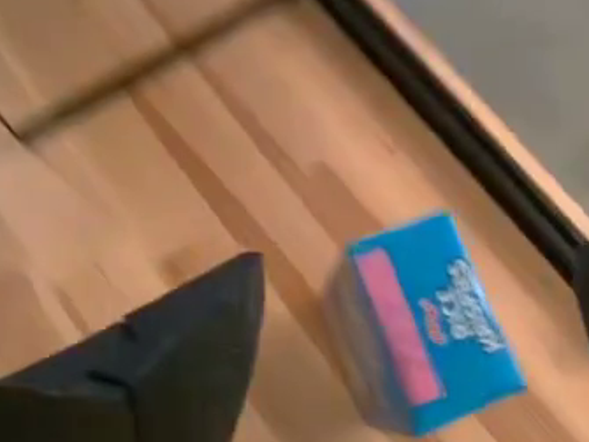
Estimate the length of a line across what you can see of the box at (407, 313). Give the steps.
True size ≈ 6.9 cm
Opposite edges: (373, 236), (454, 420)
Size in the image = sqrt((454 - 373)^2 + (420 - 236)^2) = 201 px
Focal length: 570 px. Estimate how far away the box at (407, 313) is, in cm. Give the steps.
Depth = focal length * true size / size in the image = 570 * 6.9 / 201 = 19.6 cm
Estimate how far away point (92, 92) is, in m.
0.341
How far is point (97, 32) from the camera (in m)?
0.356
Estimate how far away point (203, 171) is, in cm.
33.6
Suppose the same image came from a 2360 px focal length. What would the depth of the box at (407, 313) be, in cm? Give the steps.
Depth = focal length * true size / size in the image = 2360 * 6.9 / 201 = 81.0 cm
